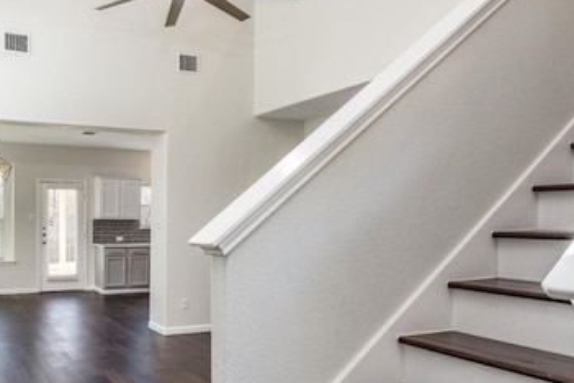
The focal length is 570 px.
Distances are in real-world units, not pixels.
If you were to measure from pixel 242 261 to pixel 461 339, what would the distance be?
90 cm

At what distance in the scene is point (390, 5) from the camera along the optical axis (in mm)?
5053

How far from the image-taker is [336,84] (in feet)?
18.3

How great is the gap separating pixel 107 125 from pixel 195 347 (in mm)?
2496

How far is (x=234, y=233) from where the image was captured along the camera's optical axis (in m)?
1.81

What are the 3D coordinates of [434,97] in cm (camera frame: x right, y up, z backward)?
(56, 36, -228)

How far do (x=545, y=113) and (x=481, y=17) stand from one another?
56 centimetres

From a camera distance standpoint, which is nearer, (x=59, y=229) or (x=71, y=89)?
(x=71, y=89)

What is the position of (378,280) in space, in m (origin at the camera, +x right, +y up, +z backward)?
(0.34, -0.34, -2.16)

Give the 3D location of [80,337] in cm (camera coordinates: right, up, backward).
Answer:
(-228, -162, -600)

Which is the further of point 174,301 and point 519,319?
point 174,301

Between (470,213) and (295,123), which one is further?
(295,123)

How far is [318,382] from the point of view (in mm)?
2005

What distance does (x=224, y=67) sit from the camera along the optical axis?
657 cm

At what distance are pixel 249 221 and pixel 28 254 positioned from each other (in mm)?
8872

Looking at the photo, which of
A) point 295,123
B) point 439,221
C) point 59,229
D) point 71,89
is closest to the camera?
point 439,221

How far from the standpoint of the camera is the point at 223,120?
656 cm

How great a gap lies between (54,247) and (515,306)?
30.3ft

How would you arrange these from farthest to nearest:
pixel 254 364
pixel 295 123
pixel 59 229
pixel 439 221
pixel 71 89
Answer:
pixel 59 229, pixel 295 123, pixel 71 89, pixel 439 221, pixel 254 364

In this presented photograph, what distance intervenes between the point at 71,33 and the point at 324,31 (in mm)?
2551

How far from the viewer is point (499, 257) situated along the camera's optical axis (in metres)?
2.47

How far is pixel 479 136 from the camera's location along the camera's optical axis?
96.0 inches

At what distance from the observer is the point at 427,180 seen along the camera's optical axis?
2277 mm
